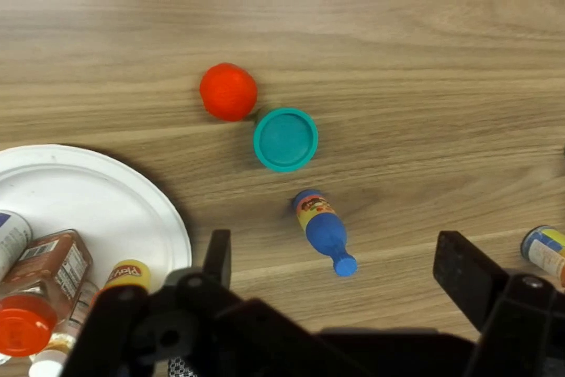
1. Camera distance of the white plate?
341 mm
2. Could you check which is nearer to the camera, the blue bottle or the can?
The blue bottle
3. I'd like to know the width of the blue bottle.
32 mm
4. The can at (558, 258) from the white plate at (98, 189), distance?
452 mm
